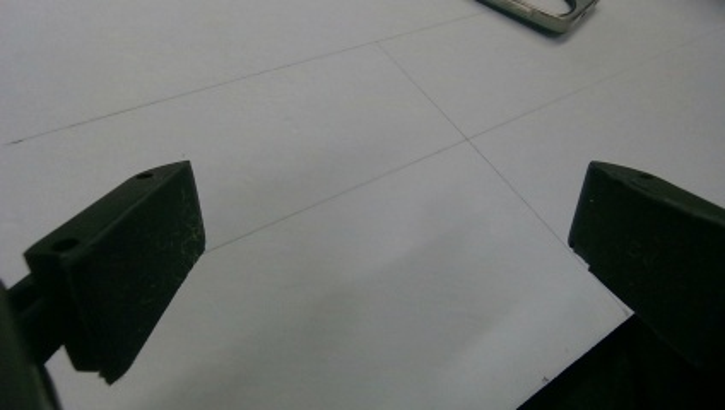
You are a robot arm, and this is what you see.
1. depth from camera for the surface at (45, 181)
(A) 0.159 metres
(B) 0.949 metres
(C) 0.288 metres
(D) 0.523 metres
(A) 0.159 metres
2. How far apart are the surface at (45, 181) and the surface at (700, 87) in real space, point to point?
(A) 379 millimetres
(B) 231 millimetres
(A) 379 millimetres
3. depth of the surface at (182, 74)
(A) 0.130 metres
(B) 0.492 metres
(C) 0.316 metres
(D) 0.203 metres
(D) 0.203 metres
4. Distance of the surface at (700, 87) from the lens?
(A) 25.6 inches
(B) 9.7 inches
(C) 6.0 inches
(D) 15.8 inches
(B) 9.7 inches
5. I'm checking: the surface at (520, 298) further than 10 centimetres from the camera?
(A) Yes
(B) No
(A) Yes
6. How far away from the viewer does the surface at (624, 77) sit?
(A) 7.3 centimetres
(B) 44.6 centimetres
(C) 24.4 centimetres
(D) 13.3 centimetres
(C) 24.4 centimetres
